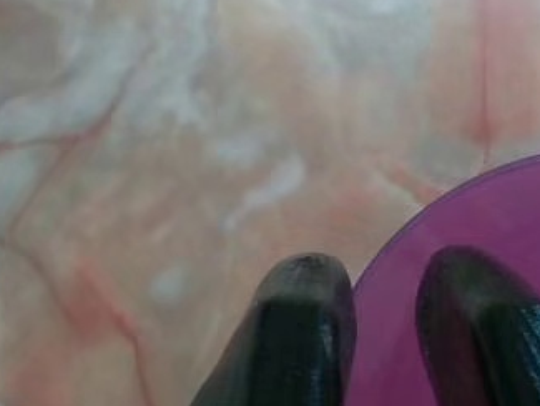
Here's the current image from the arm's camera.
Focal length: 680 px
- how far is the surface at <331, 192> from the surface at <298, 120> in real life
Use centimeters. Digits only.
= 3
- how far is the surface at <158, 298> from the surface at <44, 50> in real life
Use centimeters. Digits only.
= 12
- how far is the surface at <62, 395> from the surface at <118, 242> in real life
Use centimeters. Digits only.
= 5
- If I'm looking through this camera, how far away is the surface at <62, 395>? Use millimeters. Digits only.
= 208
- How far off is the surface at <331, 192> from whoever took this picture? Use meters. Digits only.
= 0.19
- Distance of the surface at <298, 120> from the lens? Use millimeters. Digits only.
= 208
